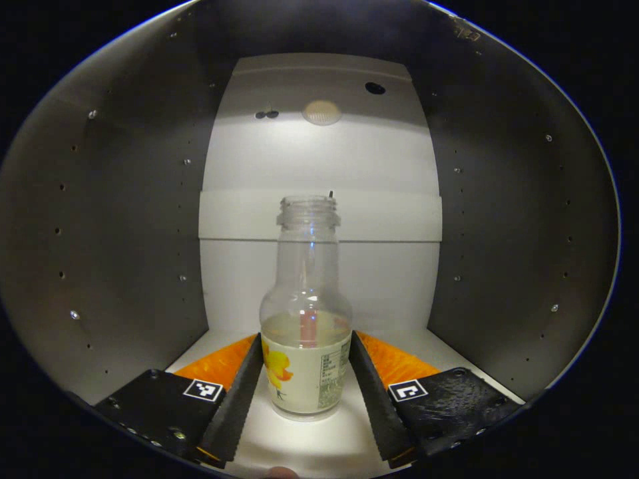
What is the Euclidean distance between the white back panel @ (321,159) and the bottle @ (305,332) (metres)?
about 0.228 m

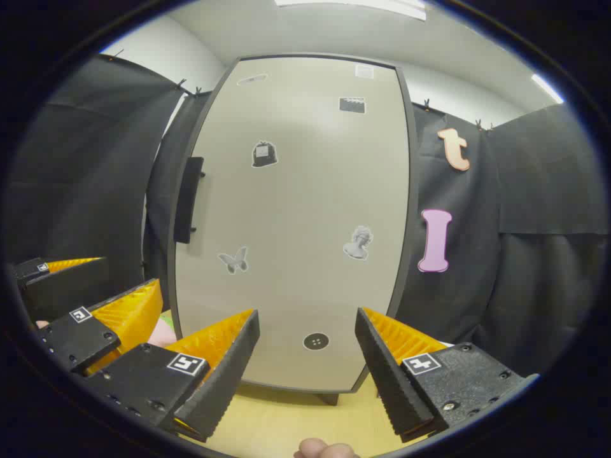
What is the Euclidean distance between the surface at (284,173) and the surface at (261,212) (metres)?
about 0.065 m

